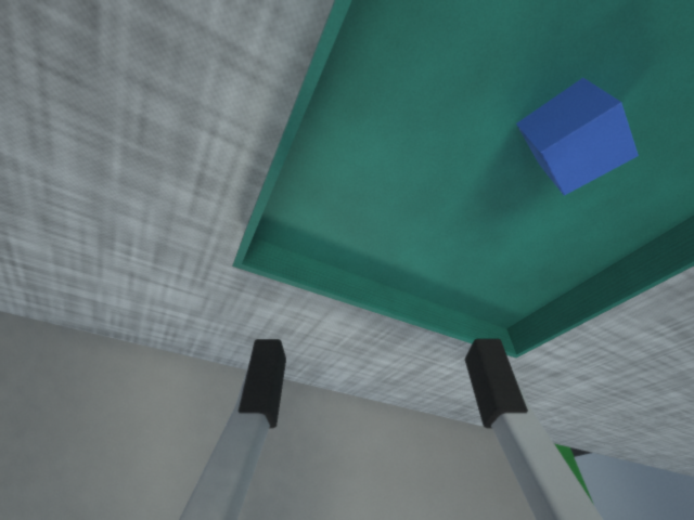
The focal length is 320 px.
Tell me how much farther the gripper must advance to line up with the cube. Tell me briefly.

42 millimetres along the approach axis.

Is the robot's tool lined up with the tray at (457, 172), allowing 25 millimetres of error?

No.

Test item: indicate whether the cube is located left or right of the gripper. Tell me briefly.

Right for the cube.

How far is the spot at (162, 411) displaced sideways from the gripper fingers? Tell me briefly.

It comes to 263 millimetres left.

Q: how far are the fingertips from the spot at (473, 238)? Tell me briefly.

87 millimetres away.

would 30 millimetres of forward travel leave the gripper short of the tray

Yes.

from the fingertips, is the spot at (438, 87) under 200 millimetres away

Yes.

